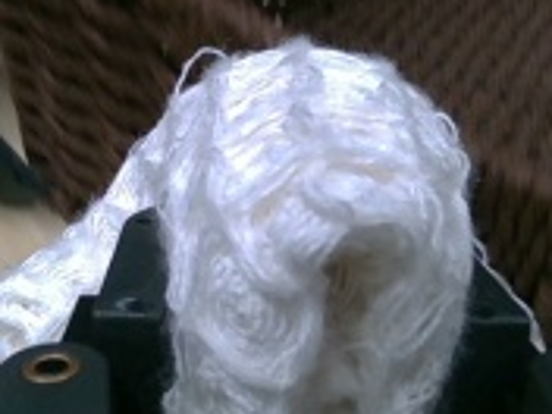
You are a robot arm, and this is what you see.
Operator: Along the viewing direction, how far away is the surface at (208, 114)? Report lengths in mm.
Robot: 80 mm.
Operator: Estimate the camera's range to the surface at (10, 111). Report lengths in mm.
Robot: 293 mm.
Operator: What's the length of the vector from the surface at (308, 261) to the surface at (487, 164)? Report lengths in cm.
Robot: 5.6 cm.
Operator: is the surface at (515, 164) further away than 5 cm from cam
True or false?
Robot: True.
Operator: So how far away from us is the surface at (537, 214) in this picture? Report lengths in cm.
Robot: 10.9 cm.
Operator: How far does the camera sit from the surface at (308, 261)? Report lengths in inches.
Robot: 2.5 in.
